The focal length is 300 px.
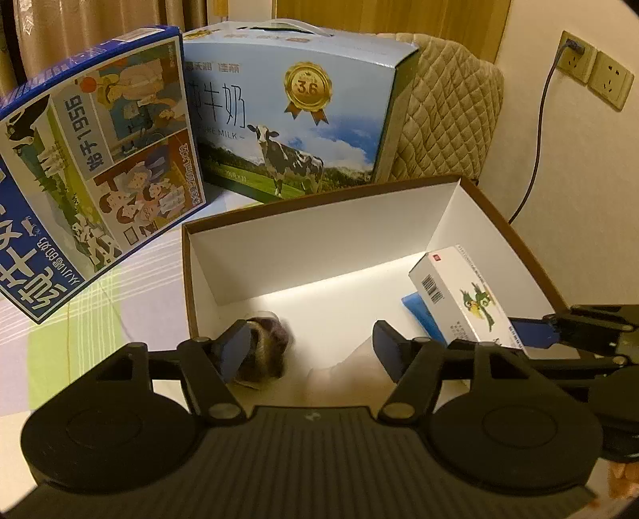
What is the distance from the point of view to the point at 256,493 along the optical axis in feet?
0.12

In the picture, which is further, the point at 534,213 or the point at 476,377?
the point at 534,213

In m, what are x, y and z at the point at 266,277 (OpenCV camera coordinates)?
(-0.041, 0.022, 0.267)

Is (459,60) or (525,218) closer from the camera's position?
(459,60)

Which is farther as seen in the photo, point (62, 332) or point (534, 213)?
point (534, 213)

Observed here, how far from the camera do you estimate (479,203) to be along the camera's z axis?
23.8 centimetres

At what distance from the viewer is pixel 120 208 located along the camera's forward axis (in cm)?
26.4

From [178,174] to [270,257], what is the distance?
0.510 ft

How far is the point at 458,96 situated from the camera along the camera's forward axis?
455 millimetres

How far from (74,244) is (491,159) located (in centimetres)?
80.7

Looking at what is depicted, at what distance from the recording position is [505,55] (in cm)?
44.5

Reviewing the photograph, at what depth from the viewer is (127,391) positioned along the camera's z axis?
0.06 m

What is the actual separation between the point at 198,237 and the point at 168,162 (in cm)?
13.9

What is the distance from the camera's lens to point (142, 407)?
0.179 feet

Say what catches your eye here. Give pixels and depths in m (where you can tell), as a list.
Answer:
- dark purple scrunchie (266, 347)
- blue tube (423, 315)
- green parrot (468, 302): 0.168 m
- cow (287, 159): 0.301 m

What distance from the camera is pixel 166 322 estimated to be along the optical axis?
26.5cm

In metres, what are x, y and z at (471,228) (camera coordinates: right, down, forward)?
(0.152, -0.023, 0.255)

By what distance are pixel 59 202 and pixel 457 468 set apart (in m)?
0.32
